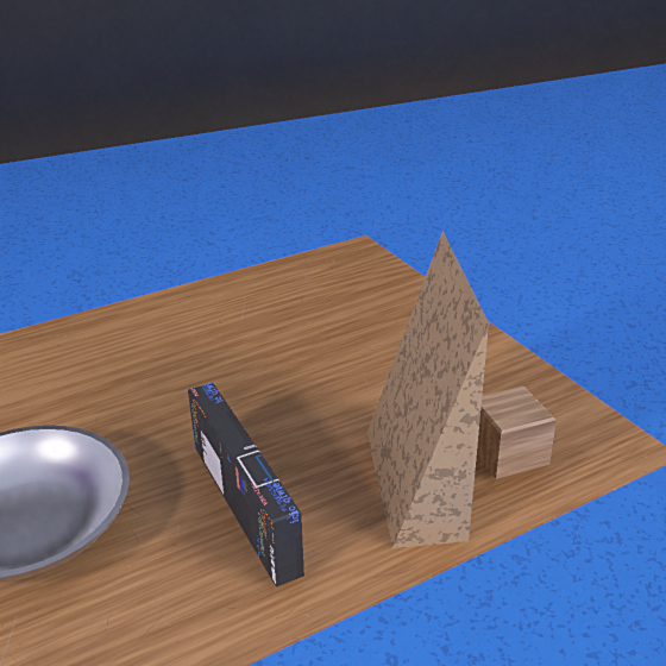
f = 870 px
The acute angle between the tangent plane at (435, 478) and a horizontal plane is 90°.
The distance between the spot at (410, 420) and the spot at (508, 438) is 0.048 m.
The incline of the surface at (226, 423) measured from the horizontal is 0°.
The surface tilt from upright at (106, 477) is 45°.
